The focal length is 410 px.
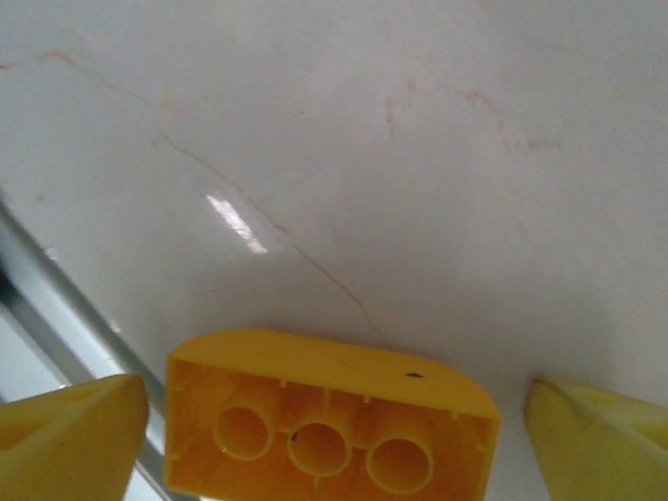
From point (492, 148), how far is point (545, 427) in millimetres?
61

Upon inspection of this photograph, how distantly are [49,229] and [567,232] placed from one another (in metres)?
0.126

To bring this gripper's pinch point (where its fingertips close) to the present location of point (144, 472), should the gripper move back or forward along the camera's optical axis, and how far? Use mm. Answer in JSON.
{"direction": "forward", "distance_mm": 22}

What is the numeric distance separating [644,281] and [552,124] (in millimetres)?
38

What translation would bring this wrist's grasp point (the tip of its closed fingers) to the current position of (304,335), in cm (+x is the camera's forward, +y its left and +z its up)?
(0.6, 0.8, 1.3)

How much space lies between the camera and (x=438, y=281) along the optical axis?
0.092m

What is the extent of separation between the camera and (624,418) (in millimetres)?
72

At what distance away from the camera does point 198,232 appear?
9.9 centimetres

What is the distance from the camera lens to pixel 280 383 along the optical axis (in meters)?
0.084

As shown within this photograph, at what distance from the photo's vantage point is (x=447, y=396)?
0.079 m

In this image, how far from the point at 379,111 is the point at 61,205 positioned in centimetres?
8.4

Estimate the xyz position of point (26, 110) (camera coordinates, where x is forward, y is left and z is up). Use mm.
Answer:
(101, 76, 35)

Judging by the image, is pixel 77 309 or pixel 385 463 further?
pixel 77 309

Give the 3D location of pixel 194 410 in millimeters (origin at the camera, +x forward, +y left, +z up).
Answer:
(89, 30, -35)

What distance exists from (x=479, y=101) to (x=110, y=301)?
0.335 feet

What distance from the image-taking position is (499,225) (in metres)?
0.088

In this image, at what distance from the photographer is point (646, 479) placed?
0.199 feet

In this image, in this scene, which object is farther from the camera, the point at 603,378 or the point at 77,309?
the point at 77,309

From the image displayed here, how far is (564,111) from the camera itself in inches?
3.23

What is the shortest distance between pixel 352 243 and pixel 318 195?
0.013 metres

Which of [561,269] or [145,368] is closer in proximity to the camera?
[561,269]

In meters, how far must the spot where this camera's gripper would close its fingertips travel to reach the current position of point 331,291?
0.024

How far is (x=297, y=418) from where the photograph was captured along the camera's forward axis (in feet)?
0.274

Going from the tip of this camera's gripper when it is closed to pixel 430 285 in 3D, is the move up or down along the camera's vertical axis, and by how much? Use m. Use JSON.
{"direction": "up", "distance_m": 0.026}

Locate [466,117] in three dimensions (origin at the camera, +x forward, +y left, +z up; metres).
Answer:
(0.085, -0.028, 0.028)
